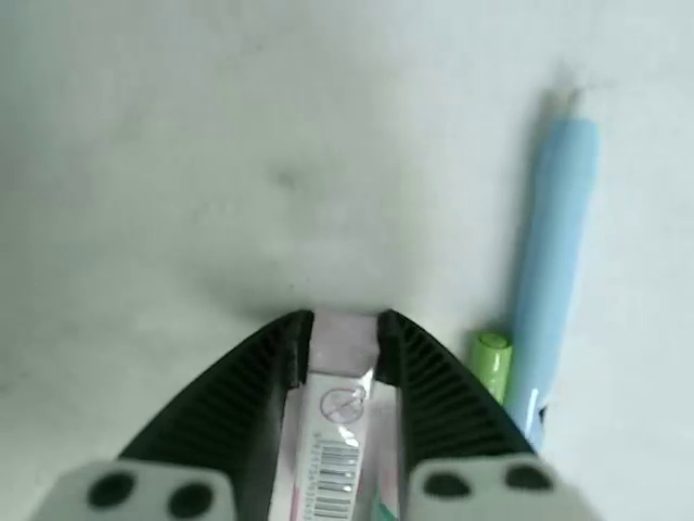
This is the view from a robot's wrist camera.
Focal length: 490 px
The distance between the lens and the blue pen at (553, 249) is 13.7cm.
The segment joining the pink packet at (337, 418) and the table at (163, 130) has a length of 8.9cm.
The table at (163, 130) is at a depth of 12.8cm.
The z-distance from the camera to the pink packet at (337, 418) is 13.3cm.
